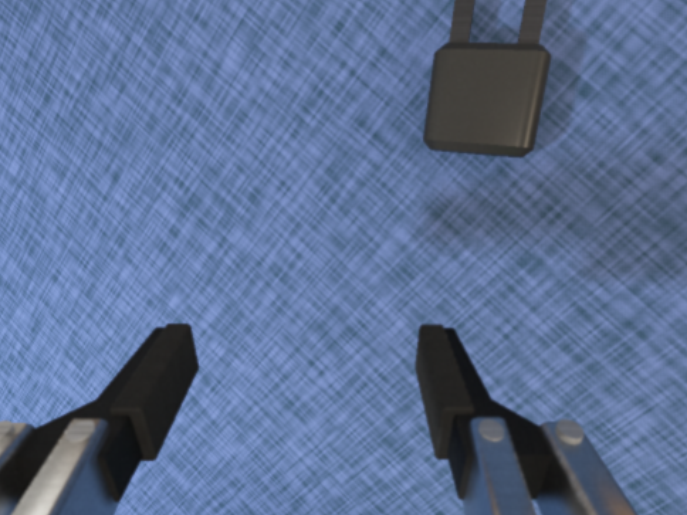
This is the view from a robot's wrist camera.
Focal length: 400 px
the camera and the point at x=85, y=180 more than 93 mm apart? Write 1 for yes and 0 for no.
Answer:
1
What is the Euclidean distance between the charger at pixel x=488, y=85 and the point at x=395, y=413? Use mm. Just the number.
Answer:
136
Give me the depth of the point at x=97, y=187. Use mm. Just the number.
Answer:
207
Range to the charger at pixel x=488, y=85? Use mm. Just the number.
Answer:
128
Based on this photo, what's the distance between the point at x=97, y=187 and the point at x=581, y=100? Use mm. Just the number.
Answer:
219
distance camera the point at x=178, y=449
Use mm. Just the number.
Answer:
223
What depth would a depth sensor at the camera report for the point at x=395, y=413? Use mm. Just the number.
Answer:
178
